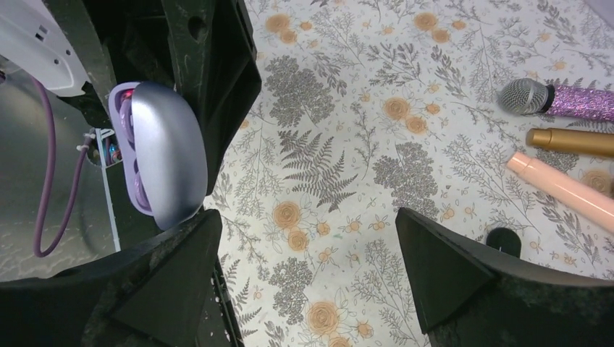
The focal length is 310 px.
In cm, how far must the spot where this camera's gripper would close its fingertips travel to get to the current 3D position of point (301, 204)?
31.1

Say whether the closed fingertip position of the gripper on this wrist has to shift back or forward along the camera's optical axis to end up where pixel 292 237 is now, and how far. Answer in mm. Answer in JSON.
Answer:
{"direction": "forward", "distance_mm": 295}

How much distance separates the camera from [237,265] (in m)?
0.441

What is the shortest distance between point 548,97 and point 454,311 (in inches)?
18.29

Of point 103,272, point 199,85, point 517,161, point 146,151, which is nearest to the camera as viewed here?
point 103,272

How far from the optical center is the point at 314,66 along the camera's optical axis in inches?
21.14

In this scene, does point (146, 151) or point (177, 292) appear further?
point (146, 151)

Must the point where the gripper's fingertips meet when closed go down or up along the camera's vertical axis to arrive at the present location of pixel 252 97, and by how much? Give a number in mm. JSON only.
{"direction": "up", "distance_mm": 67}

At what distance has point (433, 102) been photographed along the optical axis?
0.488 meters

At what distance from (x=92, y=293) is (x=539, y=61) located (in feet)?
2.049

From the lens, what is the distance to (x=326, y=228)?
44.3 cm

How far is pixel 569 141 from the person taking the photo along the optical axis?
0.413 m

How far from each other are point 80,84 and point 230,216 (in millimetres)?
251

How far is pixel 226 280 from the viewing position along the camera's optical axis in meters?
0.435

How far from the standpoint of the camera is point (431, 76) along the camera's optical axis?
0.504m

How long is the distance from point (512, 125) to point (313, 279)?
14.45 inches

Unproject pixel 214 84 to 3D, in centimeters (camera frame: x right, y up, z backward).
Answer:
(-4.9, 4.8, -16.0)

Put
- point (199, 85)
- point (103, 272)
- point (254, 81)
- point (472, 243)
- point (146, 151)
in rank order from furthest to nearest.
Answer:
point (254, 81) → point (199, 85) → point (146, 151) → point (472, 243) → point (103, 272)

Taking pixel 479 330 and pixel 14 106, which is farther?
pixel 14 106

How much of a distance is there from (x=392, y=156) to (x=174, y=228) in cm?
39.4

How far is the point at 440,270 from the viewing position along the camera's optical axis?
10.0 cm

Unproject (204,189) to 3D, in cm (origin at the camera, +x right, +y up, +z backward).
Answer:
(-4.5, -0.5, -13.4)

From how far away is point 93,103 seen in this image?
397 millimetres

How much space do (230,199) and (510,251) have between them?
38.3 cm

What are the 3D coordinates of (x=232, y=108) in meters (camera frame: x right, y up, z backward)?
(-0.045, 0.040, -0.183)

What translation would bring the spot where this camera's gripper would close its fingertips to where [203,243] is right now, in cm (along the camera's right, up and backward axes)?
(-4.2, -0.9, 2.4)

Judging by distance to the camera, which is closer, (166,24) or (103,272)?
(103,272)
